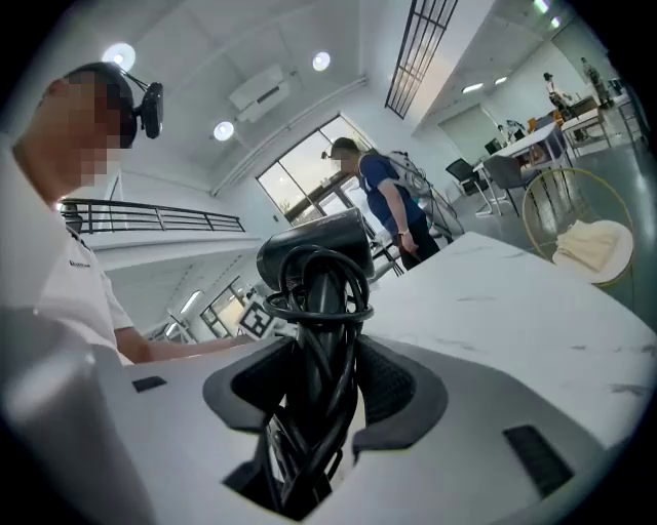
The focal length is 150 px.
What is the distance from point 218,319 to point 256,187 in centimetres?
515.7

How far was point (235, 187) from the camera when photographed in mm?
4596

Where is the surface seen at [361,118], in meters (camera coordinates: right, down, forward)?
(1.154, -4.430, 3.813)

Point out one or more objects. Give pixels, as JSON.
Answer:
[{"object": "black cord", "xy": [308, 297]}]

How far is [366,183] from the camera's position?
39.18 inches

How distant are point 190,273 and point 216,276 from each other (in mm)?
1363

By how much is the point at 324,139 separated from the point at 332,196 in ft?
6.526

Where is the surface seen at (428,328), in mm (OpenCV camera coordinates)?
(241, 163, 305)

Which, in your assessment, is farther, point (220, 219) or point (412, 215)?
point (220, 219)

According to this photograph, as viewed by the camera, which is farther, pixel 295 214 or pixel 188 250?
pixel 295 214

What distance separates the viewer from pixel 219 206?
4.205 metres

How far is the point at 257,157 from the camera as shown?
4.016 m

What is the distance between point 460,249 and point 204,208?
509.0 cm

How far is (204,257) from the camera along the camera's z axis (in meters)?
2.521

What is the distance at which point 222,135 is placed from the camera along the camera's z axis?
2838 mm

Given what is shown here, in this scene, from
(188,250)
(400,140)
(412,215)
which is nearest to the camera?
(412,215)

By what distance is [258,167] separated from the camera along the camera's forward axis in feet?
14.667

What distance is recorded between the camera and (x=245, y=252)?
155.55 inches
